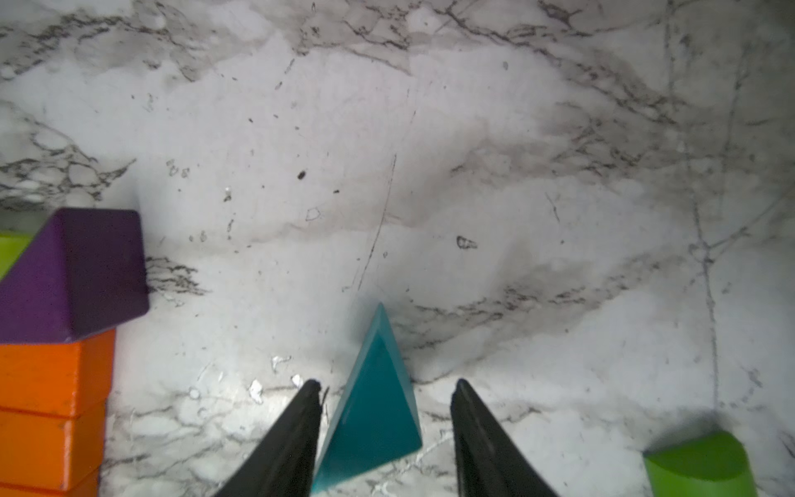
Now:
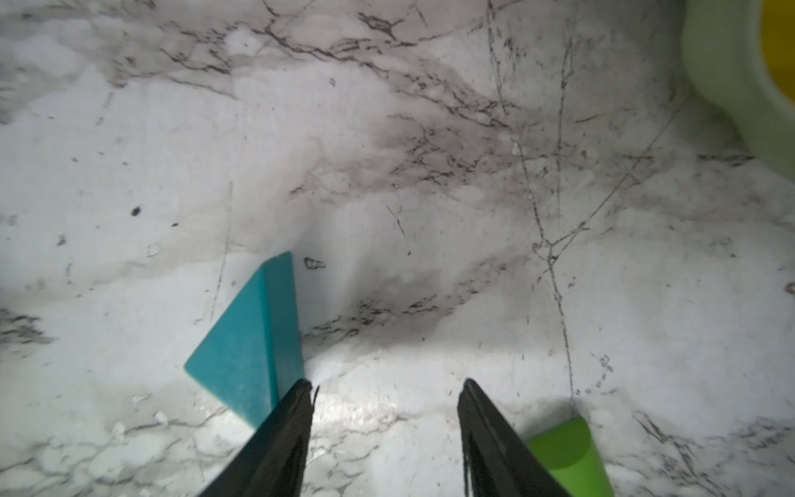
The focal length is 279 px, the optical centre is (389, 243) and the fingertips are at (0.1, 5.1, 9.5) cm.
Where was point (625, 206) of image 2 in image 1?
[790, 215]
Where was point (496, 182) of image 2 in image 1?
[658, 179]
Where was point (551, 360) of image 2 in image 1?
[697, 367]
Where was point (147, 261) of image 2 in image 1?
[305, 225]
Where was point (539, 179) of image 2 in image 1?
[703, 179]
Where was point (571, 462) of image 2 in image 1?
[721, 476]
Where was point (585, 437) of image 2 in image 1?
[738, 451]
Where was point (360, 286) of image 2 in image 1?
[509, 270]
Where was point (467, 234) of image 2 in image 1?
[623, 228]
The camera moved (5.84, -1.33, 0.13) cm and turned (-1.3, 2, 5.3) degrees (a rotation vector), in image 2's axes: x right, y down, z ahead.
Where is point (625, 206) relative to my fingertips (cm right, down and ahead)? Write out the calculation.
In image 1: (790, 215)
Lens distortion: small
Corrected for the turn = (790, 215) rotated by (1.3, -2, -5.3) degrees = (759, 175)
Disparity in x = 759 - 625 = 134 px
Pixels from centre = 759 - 389 = 370 px
Depth = (focal length * move right - pixels from centre * move ahead) / disparity = (279 * 5.84 - 370 * 0.13) / 134 = (1629.36 - 48.1) / 134 = 1581.26 / 134 = 11.8 cm
Right of the camera = (x - centre x) * depth / focal length = (625 - 389) * 11.8 / 279 = 10.0 cm
Down from the camera = (y - centre y) * depth / focal length = (206 - 243) * 11.8 / 279 = -1.6 cm
Offset = (right, down, depth) - fingertips = (10.0, -1.6, 11.8) - (0.1, 5.1, 9.5) = (9.9, -6.7, 2.3) cm
Between the fingers? no
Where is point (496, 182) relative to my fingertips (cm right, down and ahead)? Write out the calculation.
In image 1: (658, 179)
Lens distortion: small
Corrected for the turn = (658, 179) rotated by (1.3, -2, -5.3) degrees = (634, 151)
Disparity in x = 634 - 496 = 138 px
Pixels from centre = 634 - 389 = 245 px
Depth = (focal length * move right - pixels from centre * move ahead) / disparity = (279 * 5.84 - 245 * 0.13) / 138 = (1629.36 - 31.85) / 138 = 1597.51 / 138 = 11.6 cm
Right of the camera: about 4.5 cm
Down from the camera: about -2.3 cm
Offset = (right, down, depth) - fingertips = (4.5, -2.3, 11.6) - (0.1, 5.1, 9.5) = (4.4, -7.4, 2.1) cm
Between the fingers? no
